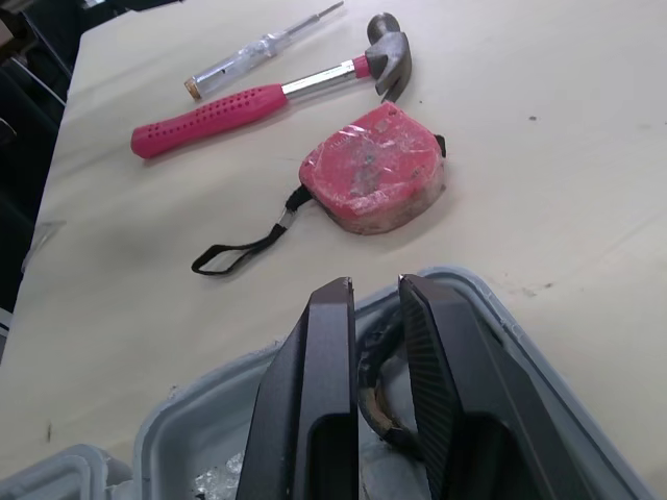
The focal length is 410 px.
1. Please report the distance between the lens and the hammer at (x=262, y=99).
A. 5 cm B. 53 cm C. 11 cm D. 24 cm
D
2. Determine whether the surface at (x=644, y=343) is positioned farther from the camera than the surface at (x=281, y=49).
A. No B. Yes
A
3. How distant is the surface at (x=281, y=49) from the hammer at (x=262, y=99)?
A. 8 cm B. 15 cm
A
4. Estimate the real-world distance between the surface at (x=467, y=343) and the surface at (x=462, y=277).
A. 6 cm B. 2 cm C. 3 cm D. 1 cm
A
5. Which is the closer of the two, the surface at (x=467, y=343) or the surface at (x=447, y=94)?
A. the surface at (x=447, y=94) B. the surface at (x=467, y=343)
B
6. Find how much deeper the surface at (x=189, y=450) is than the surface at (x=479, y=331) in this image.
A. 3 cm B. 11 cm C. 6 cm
C
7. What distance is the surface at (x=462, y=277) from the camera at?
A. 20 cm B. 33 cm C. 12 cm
C
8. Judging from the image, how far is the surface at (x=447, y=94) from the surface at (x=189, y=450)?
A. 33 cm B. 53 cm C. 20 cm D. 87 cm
C
